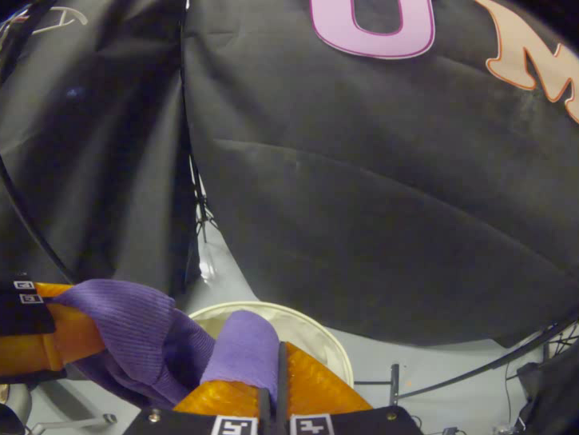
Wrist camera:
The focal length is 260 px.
Behind the spot at pixel (450,138), at a greater camera distance, sits the spot at pixel (315,156), by 0.134 meters.
The 3D distance between the spot at pixel (374,248) and the spot at pixel (315,156) comes to 0.275 meters.
The segment joining the spot at pixel (271,373) and the spot at pixel (320,296) has a length of 0.658 meters.
The spot at pixel (271,373) sits 0.095 meters from the camera.
The z-distance from the camera to the spot at pixel (320,296) is 0.718 meters.
The spot at pixel (194,244) appears at a camera distance of 0.802 meters.
In camera coordinates, the spot at pixel (374,248) has a depth of 0.571 meters.
In this image, the depth of the spot at pixel (193,265) is roughly 0.835 meters.
